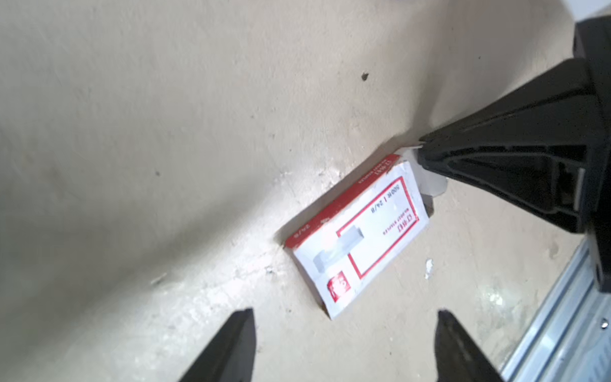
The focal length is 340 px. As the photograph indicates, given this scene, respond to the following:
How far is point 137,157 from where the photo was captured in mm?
128

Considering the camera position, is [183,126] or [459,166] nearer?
[183,126]

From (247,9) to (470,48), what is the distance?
0.446 feet

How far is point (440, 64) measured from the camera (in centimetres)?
17.9

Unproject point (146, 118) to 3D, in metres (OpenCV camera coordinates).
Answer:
(-0.057, -0.025, 0.127)

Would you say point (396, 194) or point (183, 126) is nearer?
point (183, 126)

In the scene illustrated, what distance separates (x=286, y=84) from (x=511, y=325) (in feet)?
0.74

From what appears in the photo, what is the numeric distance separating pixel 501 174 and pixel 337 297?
98mm

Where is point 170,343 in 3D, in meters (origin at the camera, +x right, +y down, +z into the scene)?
(-0.050, 0.052, 0.145)

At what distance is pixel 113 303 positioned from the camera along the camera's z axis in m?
0.13

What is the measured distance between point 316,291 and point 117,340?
0.08m

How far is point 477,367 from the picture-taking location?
72 millimetres

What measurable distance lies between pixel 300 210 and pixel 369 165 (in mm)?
41

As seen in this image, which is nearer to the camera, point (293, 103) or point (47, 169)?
point (47, 169)

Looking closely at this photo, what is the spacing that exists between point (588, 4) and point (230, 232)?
14.1 centimetres

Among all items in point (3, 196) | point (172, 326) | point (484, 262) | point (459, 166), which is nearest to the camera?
point (3, 196)

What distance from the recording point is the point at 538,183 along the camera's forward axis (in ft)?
0.51

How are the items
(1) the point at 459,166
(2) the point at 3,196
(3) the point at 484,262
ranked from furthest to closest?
(3) the point at 484,262 → (1) the point at 459,166 → (2) the point at 3,196

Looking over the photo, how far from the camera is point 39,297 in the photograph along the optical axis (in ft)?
0.41

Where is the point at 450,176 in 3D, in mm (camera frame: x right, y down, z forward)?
(77, -8, 173)

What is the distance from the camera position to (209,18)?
12.8 centimetres

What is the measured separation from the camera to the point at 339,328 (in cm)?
17.7

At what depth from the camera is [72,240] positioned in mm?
125
